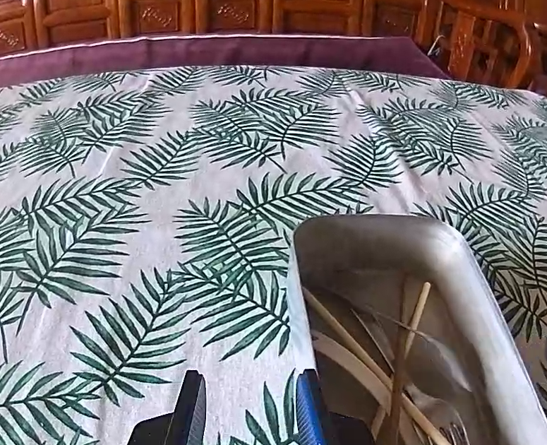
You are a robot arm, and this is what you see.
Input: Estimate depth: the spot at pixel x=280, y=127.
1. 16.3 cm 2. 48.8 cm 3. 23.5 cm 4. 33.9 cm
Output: 2. 48.8 cm
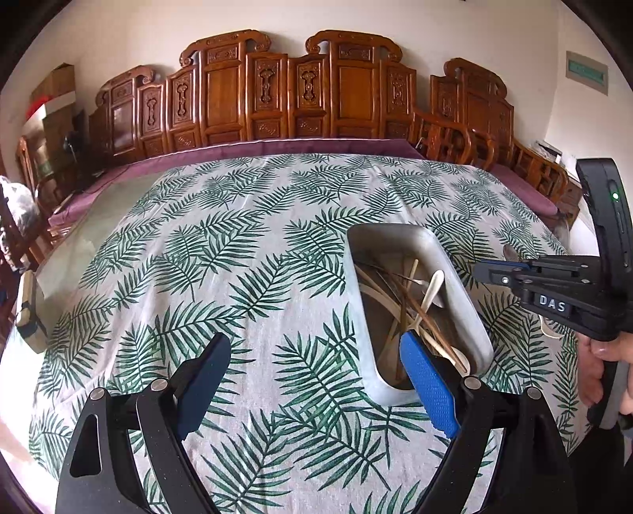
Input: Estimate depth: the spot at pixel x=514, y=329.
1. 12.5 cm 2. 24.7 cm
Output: 2. 24.7 cm
